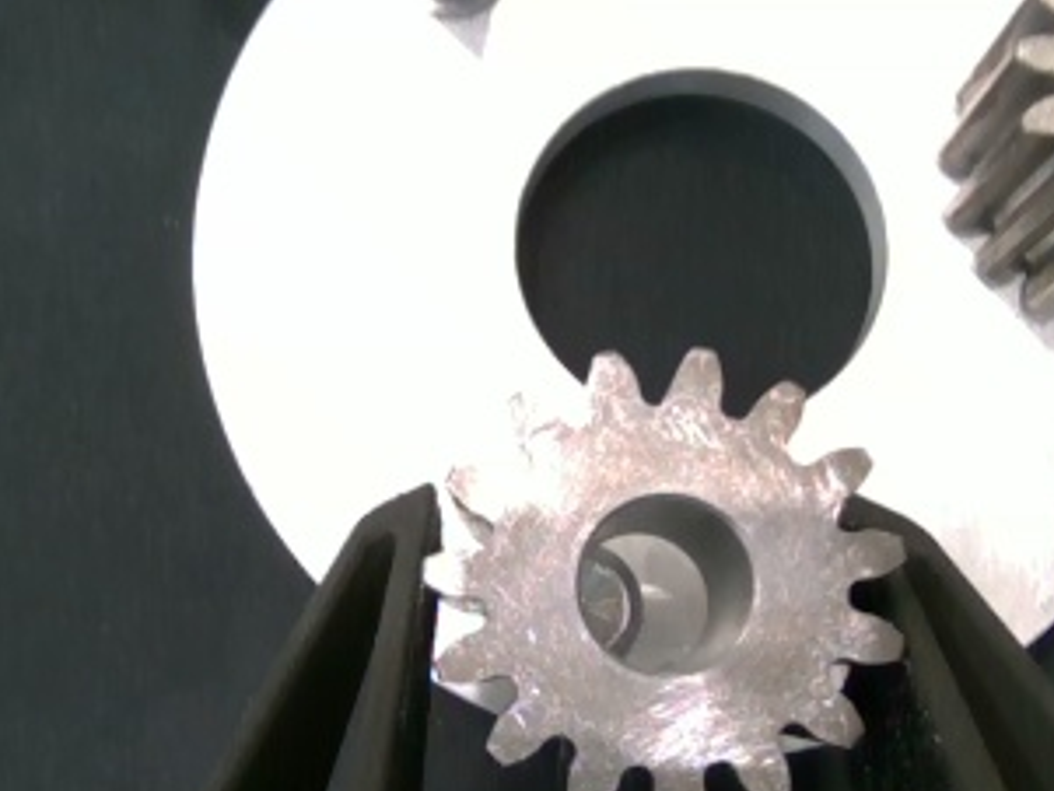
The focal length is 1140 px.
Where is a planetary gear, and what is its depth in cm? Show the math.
Position in the image: (572, 694)
Opposite edges: (496, 758), (795, 459)
Span in pixels = √((795 − 496)² + (758 − 459)²) = 423 px
Physical span ≈ 3.7 cm
Depth = focal length × physical span / span in pixels = 1140 × 3.7 / 423 = 10.0 cm
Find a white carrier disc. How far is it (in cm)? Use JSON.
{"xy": [330, 257], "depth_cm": 15.3}
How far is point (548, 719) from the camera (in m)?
0.10
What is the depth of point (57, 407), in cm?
15.7
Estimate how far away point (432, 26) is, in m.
0.15
